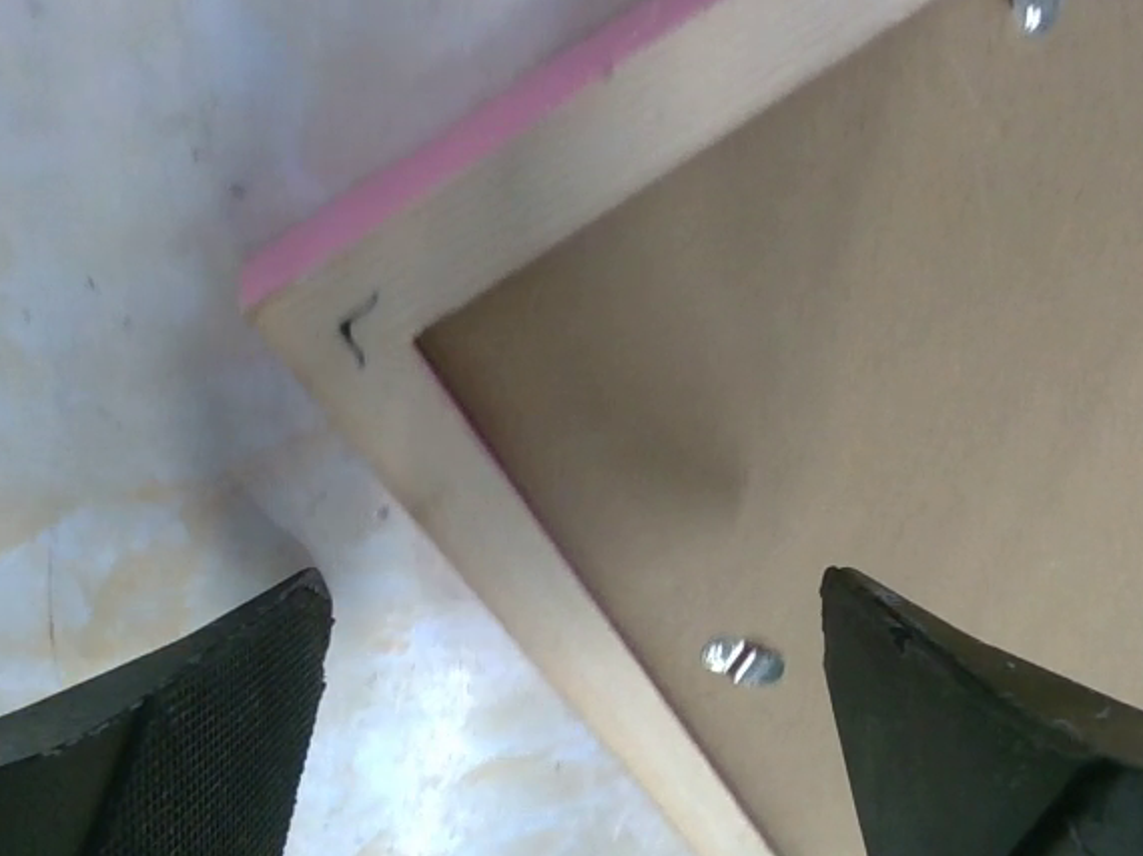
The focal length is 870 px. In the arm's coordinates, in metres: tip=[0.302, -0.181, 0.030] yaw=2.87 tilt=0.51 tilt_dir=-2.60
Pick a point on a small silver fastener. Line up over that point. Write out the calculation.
Small silver fastener: pixel (732, 658)
Where the gripper would land: (543, 545)
Gap right in the picture ~ 0.045 m
Gap up in the picture ~ -0.042 m
Picture right, in the arm's axes = (cos(yaw), sin(yaw)) = (cos(2.87), sin(2.87)) = (-0.963, 0.268)
Picture up, in the arm's axes = (-sin(yaw), cos(yaw)) = (-0.268, -0.963)
Move = gap right * picture right + gap up * picture up = 0.045 * (-0.963, 0.268) + (-0.042) * (-0.268, -0.963) = (-0.032, 0.053) m
New position = tip + move = (0.302, -0.181) + (-0.032, 0.053) = (0.270, -0.128) m
Distance to move = sqrt((-0.032)**2 + 0.053**2) = 0.062 m
Already lined up (within 0.02 m)? 0.062 >= 0.02, so no
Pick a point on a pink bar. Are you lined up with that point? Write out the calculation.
Pink bar: pixel (586, 63)
Where the gripper would land: (543, 545)
Gap right in the picture ~ 0.007 m
Gap up in the picture ~ 0.082 m
Picture right, in the arm's axes = (cos(yaw), sin(yaw)) = (cos(2.87), sin(2.87)) = (-0.963, 0.268)
Picture up, in the arm's axes = (-sin(yaw), cos(yaw)) = (-0.268, -0.963)
Move = gap right * picture right + gap up * picture up = 0.007 * (-0.963, 0.268) + 0.082 * (-0.268, -0.963) = (-0.029, -0.077) m
New position = tip + move = (0.302, -0.181) + (-0.029, -0.077) = (0.273, -0.258) m
Distance to move = sqrt((-0.029)**2 + (-0.077)**2) = 0.082 m
Lined up (within 0.02 m)? 0.082 >= 0.02, so no
